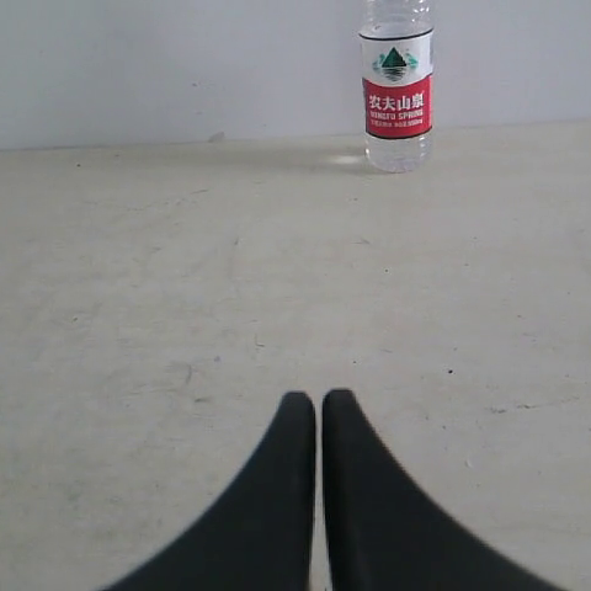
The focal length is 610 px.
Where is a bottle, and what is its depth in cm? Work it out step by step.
Pixel: (394, 33)
Endpoints: (364, 86), (430, 84)
Span in pixels = √((430 - 364)² + (86 - 84)²) = 66 px
Real span ≈ 5.8 cm
Distance from the camera = focal length · real span / span in pixels = 610 · 5.8 / 66 = 53.6 cm
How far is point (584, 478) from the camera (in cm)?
29.9
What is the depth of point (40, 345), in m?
0.43
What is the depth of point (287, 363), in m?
0.39
